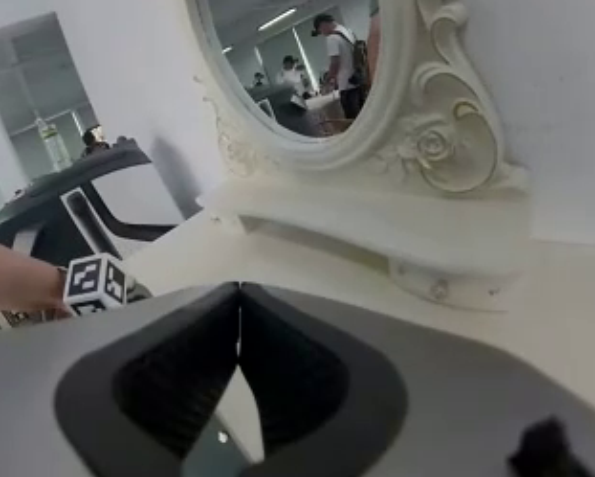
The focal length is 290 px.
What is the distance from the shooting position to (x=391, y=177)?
0.480 metres

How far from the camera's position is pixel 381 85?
37.4 centimetres

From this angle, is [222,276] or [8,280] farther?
[222,276]

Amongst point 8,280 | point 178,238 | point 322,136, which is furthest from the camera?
point 178,238

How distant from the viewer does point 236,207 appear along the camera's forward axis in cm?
66.4

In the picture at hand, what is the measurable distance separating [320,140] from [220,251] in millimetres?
359

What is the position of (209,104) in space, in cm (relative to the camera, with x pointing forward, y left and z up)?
(71.0, 23.8, 36.1)

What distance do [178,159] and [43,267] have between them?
0.864 m

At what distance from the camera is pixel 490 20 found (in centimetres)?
27.0

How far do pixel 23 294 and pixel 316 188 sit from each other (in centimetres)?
54.5

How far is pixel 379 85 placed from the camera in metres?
0.377

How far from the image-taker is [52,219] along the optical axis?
722 millimetres

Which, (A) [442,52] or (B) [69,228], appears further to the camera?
(B) [69,228]

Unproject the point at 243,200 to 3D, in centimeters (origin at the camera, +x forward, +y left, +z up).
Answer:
(69.1, 12.7, 8.9)

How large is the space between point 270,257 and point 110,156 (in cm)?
71.9

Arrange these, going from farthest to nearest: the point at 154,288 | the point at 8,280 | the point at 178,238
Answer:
the point at 178,238, the point at 154,288, the point at 8,280

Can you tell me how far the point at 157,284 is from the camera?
2.193 ft

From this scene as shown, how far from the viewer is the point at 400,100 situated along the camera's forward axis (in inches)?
14.82

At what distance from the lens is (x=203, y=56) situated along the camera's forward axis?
0.564 metres

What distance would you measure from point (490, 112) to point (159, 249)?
0.837 meters

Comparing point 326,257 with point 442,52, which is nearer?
point 442,52

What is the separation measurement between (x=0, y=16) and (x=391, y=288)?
123.08 inches

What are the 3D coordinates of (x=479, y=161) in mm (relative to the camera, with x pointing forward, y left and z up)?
(371, -252, 89)
